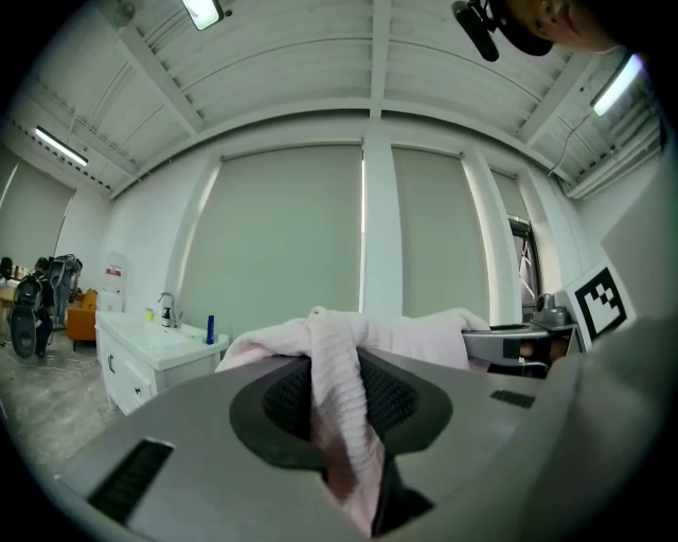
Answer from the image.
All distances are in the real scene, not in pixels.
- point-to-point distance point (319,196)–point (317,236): 34 cm.
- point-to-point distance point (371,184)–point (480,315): 125 cm.
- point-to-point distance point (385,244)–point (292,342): 92 cm.
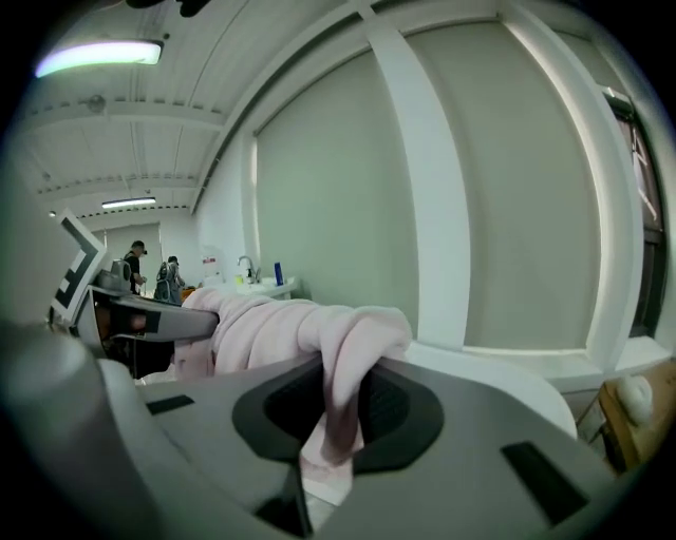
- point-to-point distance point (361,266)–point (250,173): 165 cm.
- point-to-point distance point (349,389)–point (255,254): 179 cm.
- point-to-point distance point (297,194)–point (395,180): 76 cm.
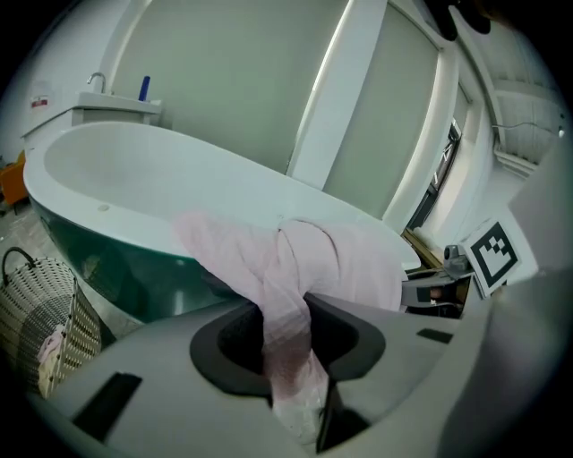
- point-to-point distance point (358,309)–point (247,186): 68 cm.
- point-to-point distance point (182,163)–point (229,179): 23 cm.
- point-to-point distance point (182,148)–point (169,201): 25 cm.
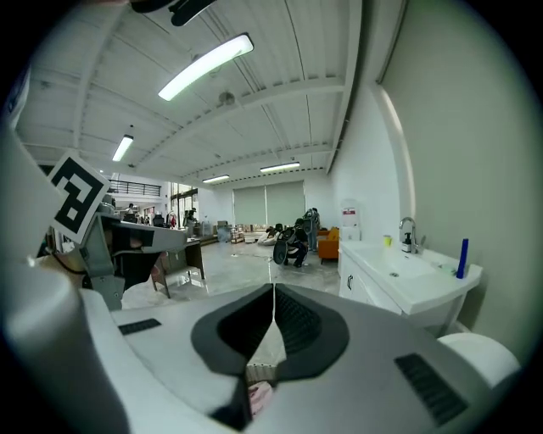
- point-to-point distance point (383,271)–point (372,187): 130 cm.
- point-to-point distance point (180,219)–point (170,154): 326 cm.
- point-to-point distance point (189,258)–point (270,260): 179 cm.
